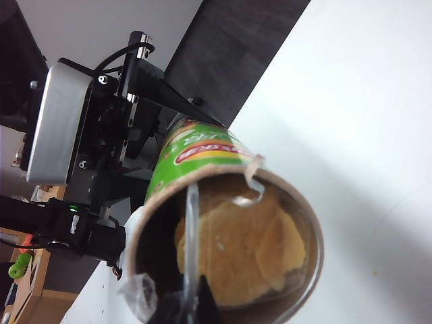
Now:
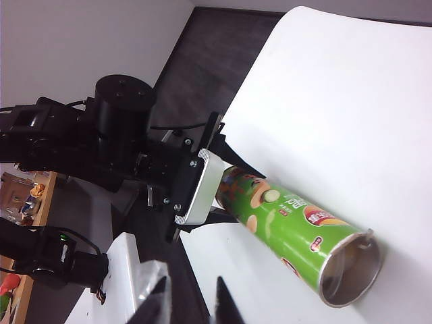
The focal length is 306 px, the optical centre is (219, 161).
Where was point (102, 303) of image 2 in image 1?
[118, 278]
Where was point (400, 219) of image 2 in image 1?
out of view
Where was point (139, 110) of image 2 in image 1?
moved
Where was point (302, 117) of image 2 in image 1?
[354, 93]
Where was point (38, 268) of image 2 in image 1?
[53, 241]
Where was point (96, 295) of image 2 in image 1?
[113, 270]
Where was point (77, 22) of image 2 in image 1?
out of view
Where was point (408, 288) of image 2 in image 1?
out of view
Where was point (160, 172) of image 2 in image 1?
moved
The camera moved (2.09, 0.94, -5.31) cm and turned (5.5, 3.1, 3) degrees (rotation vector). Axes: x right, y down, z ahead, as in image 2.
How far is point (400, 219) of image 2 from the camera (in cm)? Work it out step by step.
Same point in image 1: out of view, so can't triangulate
Estimated depth ≈ 28.1 cm
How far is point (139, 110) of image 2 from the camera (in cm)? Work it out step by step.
Same point in image 1: it moved, so can't triangulate
Estimated depth ≈ 30.1 cm
